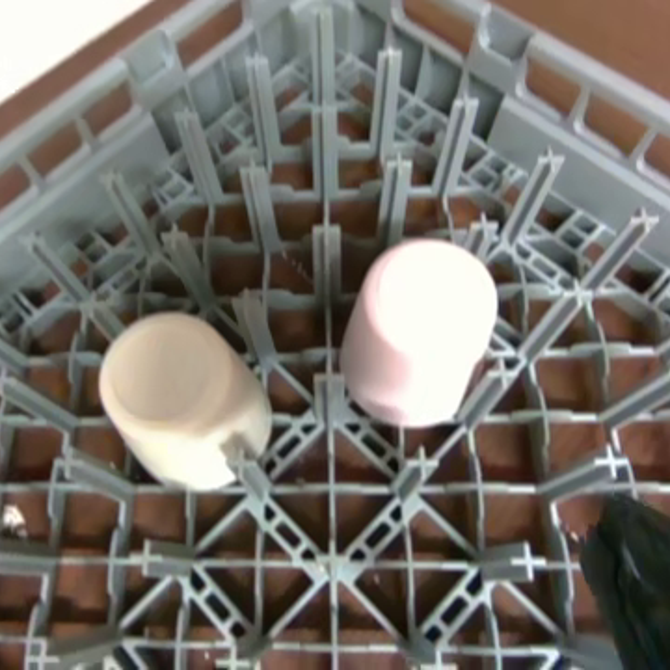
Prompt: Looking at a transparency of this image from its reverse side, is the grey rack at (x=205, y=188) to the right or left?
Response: right

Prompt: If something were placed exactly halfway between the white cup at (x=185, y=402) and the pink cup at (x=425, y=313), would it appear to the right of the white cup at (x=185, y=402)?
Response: yes

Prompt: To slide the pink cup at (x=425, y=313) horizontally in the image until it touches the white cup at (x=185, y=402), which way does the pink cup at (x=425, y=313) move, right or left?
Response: left

